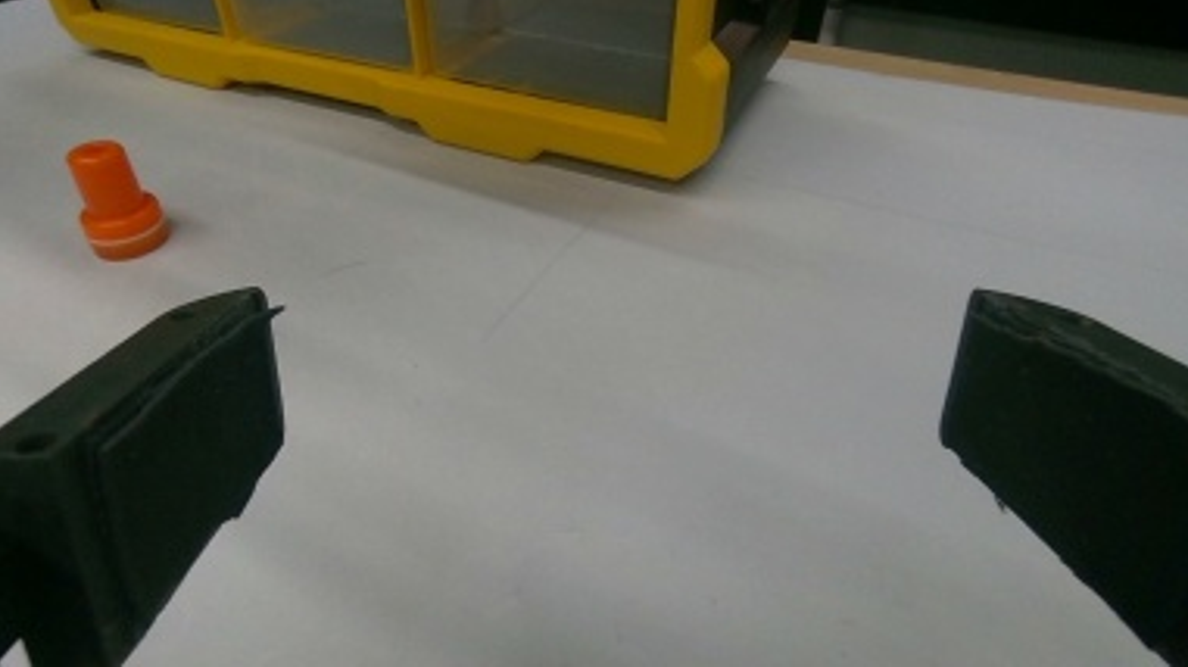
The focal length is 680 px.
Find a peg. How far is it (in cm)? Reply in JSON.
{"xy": [113, 201], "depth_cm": 23.2}
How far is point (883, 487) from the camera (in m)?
0.165
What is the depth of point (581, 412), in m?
0.184
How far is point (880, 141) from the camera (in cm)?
30.8
